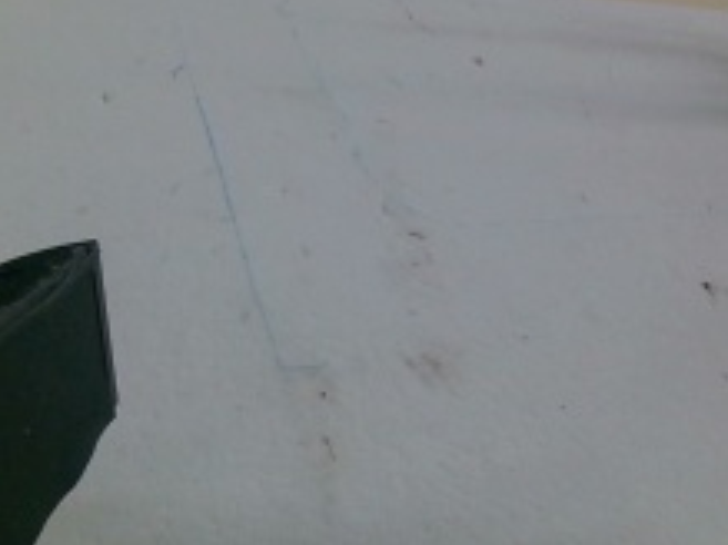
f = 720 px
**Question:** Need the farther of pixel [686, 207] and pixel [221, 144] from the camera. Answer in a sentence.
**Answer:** Pixel [686, 207] is further.

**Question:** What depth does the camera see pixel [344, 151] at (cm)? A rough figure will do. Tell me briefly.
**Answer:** Around 27 centimeters.

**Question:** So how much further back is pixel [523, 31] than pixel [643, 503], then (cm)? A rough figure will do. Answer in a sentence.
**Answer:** Depth difference is 20 centimeters.

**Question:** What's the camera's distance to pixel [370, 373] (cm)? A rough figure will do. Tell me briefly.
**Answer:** About 20 centimeters from the camera.

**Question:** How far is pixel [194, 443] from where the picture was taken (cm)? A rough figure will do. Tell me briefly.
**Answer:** About 18 centimeters.

